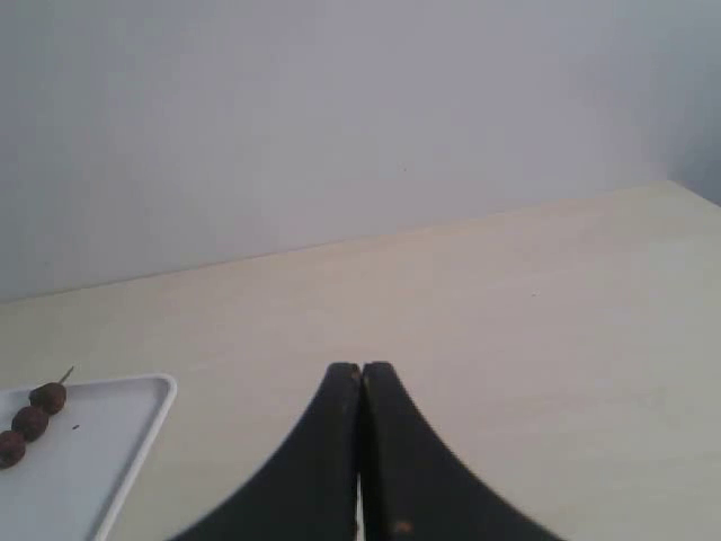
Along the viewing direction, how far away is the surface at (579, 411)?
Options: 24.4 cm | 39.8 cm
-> 39.8 cm
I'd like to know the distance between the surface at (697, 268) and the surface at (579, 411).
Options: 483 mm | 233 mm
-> 233 mm
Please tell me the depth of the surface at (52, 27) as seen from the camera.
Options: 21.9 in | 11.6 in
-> 21.9 in
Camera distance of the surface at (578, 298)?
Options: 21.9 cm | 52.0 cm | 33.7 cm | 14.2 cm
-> 52.0 cm
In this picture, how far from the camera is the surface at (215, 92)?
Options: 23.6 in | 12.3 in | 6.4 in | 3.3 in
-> 23.6 in
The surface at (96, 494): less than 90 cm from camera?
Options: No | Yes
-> Yes
